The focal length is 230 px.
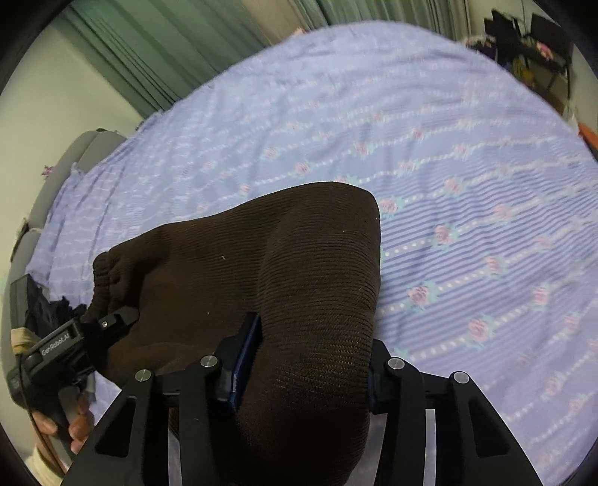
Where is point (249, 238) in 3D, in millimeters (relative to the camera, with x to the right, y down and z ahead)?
(-32, -11, 145)

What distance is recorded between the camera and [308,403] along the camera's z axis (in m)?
0.068

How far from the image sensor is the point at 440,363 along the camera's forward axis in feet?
0.509

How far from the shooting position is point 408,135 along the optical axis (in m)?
0.250

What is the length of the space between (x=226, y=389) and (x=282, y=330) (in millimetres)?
34

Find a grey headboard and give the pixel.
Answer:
(75, 157)

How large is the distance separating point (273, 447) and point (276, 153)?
1.114 feet

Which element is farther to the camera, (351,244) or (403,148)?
(403,148)

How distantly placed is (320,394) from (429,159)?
0.280m

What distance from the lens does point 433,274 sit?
191mm

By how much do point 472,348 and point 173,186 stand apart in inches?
20.72

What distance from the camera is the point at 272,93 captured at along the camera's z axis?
1.417ft

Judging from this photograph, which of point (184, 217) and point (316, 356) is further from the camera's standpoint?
point (184, 217)

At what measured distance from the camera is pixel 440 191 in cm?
22.0

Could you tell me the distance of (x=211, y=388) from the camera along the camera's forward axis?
6.4 cm

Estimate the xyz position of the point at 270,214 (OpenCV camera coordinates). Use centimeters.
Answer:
(-1.8, -2.6, 14.2)

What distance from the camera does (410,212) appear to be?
22.5 cm

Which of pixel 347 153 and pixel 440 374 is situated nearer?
pixel 440 374
